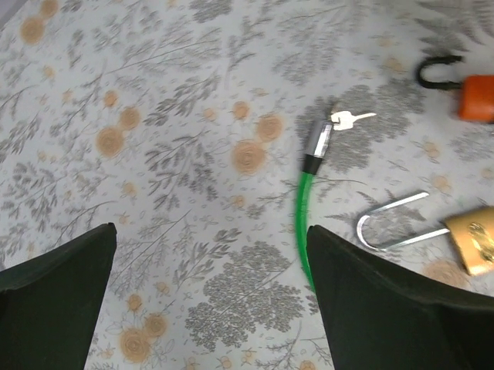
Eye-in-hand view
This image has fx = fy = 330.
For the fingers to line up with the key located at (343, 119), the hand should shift 0.14 m right.
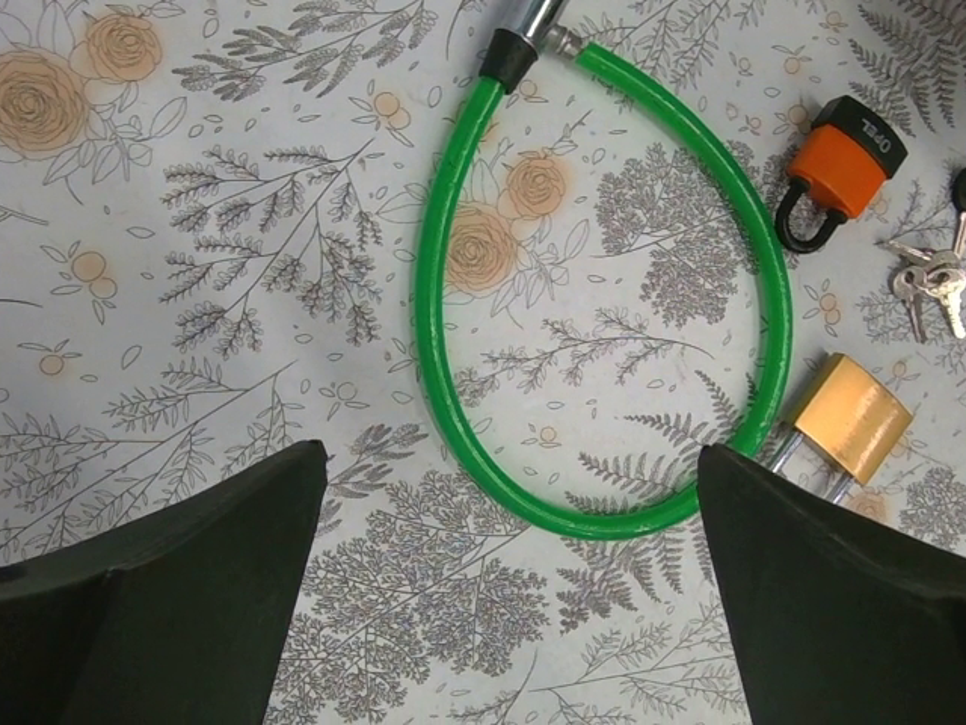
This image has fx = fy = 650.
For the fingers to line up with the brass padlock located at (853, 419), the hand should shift 0.17 m right.
